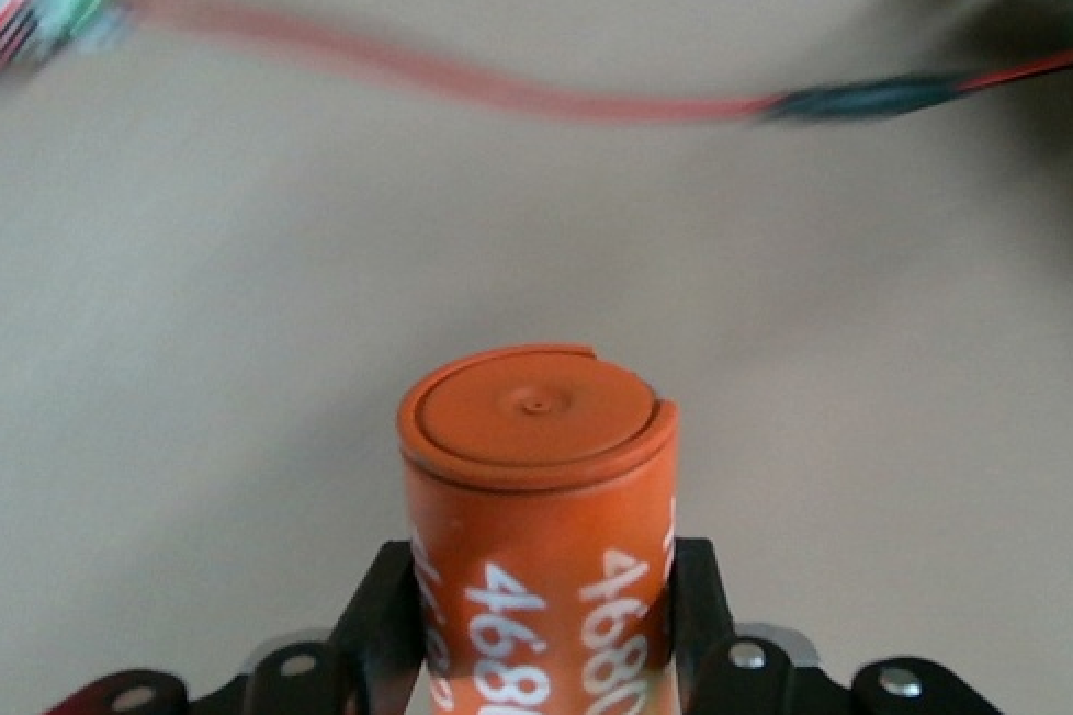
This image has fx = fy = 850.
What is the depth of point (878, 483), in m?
0.302
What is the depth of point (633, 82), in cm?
25.6
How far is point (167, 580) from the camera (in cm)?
30.8
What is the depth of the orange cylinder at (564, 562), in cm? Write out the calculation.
Physical span ≈ 4.0 cm
Opposite edges: (415, 562), (670, 562)
Span in pixels = 670 - 415 = 255 px
Distance from the camera = focal length · physical span / span in pixels = 850 · 4.0 / 255 = 13.3 cm
